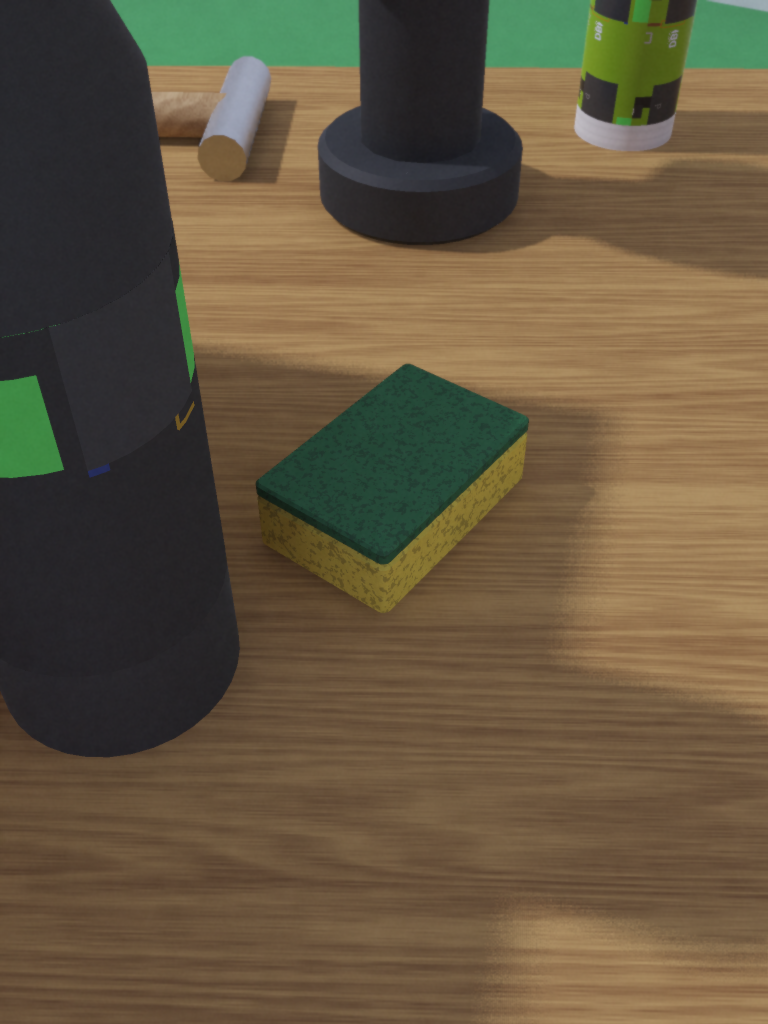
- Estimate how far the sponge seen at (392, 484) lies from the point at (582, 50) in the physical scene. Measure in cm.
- 253.7 cm
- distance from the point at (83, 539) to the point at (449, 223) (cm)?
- 32.1 cm
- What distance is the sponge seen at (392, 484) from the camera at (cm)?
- 34.8 cm
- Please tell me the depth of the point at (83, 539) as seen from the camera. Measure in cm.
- 24.6 cm
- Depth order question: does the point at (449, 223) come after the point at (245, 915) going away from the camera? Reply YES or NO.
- YES
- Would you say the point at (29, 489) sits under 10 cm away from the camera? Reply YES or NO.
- NO
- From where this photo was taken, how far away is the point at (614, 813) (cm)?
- 29.4 cm
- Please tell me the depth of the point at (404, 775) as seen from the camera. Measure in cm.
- 30.3 cm
